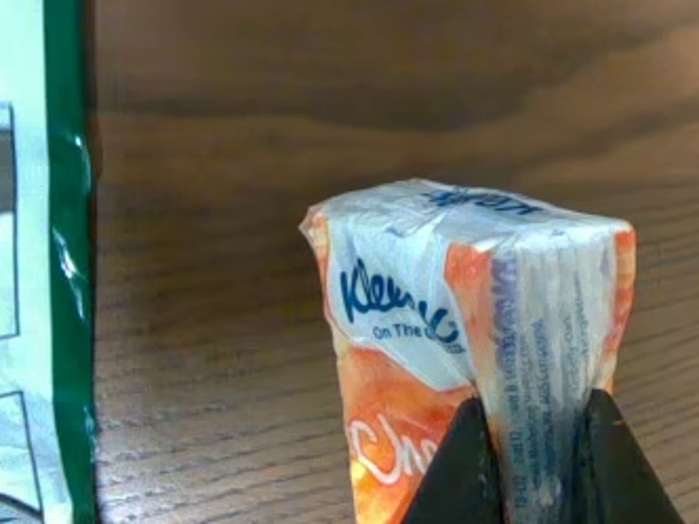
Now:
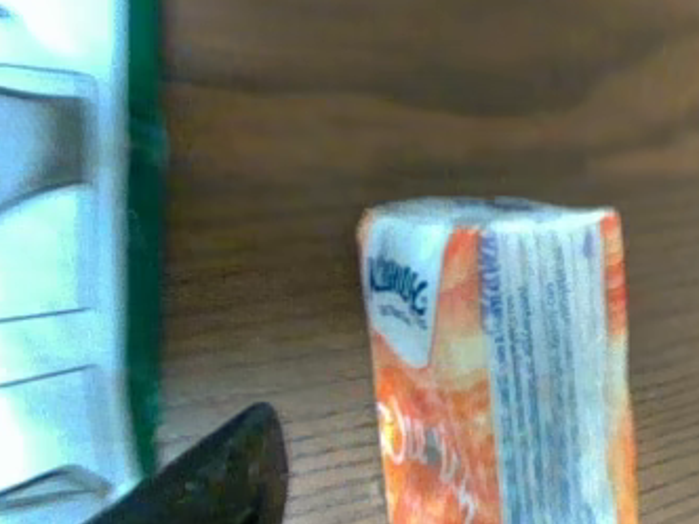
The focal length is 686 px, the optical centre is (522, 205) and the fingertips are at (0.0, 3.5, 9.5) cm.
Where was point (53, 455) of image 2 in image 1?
out of view
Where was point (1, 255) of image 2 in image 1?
out of view
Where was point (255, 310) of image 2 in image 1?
[191, 329]
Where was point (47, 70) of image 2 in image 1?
out of view
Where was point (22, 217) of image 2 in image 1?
out of view
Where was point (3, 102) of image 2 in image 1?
out of view
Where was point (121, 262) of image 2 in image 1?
[47, 287]
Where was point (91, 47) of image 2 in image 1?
[13, 78]
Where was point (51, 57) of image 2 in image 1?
out of view
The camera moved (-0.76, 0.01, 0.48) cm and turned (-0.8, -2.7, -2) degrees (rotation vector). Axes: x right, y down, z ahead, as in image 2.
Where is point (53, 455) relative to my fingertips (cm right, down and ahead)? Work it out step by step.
Same point in image 1: out of view, so can't triangulate
Estimated depth ≈ 10.1 cm
Right of the camera = (x - centre x) * depth / focal length = (53 - 522) * 10.1 / 686 = -6.9 cm
Down from the camera = (y - centre y) * depth / focal length = (455 - 205) * 10.1 / 686 = 3.7 cm
Offset = (right, down, depth) - fingertips = (-6.9, 3.7, 10.1) - (0.0, 3.5, 9.5) = (-6.9, 0.2, 0.6) cm
Between the fingers? no
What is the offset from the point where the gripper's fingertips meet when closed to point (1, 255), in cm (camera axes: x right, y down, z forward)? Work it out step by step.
Same point in image 1: out of view, so can't triangulate
Estimated depth ≈ 9.8 cm
Right of the camera = (x - centre x) * depth / focal length = (1 - 522) * 9.8 / 686 = -7.4 cm
Down from the camera = (y - centre y) * depth / focal length = (255 - 205) * 9.8 / 686 = 0.7 cm
Offset = (right, down, depth) - fingertips = (-7.4, 0.7, 9.8) - (0.0, 3.5, 9.5) = (-7.4, -2.8, 0.3) cm
Between the fingers? no
